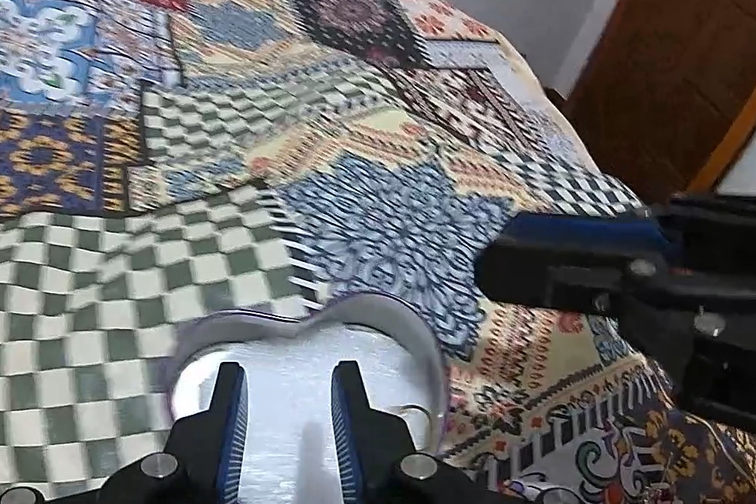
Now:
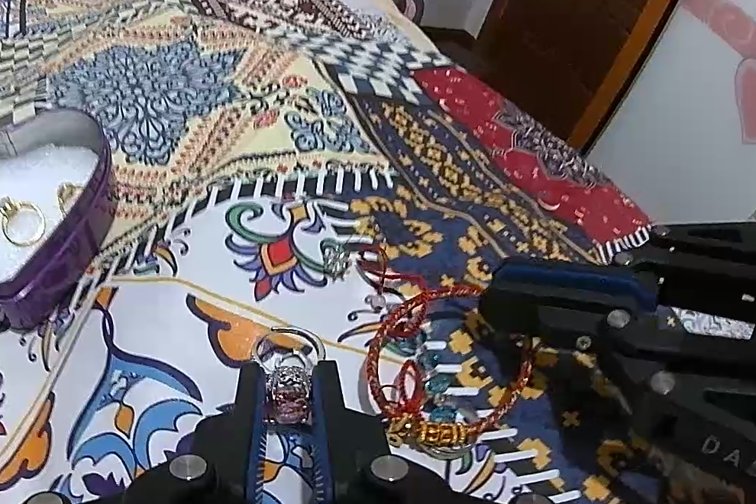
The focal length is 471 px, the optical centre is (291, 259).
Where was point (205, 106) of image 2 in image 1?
hidden
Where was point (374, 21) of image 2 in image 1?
[540, 120]
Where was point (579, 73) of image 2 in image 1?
[665, 149]
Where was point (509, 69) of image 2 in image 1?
[596, 135]
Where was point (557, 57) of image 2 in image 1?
[645, 129]
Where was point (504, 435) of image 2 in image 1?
out of view
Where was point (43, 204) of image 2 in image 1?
hidden
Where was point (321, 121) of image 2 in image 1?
hidden
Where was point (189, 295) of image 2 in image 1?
out of view
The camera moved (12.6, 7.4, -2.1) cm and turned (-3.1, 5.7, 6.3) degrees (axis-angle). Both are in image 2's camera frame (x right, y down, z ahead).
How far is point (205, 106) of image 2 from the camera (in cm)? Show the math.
In image 1: hidden, so can't triangulate
Depth ≈ 25.0 cm
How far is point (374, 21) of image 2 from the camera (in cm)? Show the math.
In image 1: (540, 120)
Lens distortion: too large to triangulate
Depth ≈ 53.0 cm
